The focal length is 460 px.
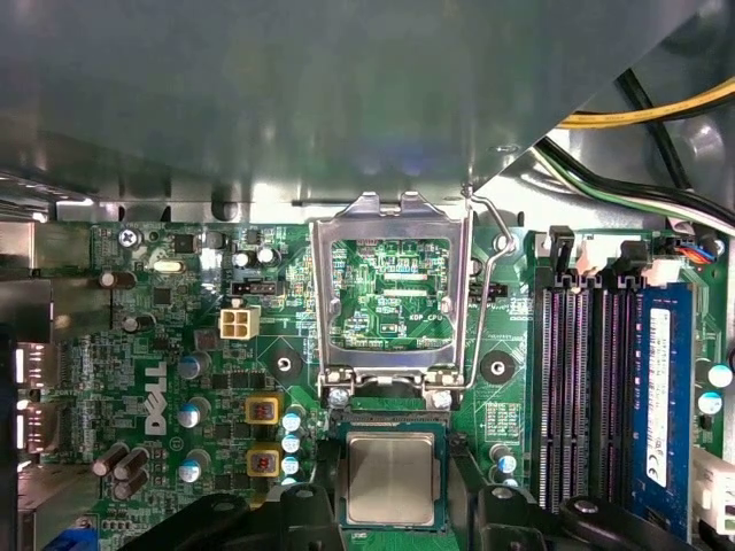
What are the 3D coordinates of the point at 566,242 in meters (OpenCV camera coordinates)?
(0.064, -0.012, 0.145)

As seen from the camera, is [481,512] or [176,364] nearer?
[481,512]

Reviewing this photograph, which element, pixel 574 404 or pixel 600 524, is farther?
pixel 574 404

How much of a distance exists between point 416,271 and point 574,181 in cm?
6.1

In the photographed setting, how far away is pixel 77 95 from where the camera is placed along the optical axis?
6.7 centimetres

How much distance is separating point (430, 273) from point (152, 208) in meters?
0.105

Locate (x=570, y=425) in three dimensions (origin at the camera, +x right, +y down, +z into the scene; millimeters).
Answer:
(69, 49, 154)

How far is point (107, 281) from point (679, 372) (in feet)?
0.594

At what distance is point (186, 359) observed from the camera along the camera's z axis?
6.05 inches

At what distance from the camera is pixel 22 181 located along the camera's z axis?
0.128 m

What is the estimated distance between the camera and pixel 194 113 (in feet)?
0.243

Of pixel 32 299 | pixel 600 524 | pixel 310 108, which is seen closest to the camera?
pixel 310 108

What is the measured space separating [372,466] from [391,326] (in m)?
0.048

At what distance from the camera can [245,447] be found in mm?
161

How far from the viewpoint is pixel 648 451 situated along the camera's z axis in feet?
0.466

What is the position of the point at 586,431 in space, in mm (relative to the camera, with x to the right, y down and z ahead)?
(76, 52, 156)

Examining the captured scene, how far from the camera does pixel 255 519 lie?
97 millimetres

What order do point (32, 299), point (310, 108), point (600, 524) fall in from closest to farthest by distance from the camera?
point (310, 108) < point (600, 524) < point (32, 299)

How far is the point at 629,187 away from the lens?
0.155 meters

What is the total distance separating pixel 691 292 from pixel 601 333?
34 mm

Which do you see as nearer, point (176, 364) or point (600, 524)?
point (600, 524)

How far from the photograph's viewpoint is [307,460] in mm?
159

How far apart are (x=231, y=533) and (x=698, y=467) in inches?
5.68
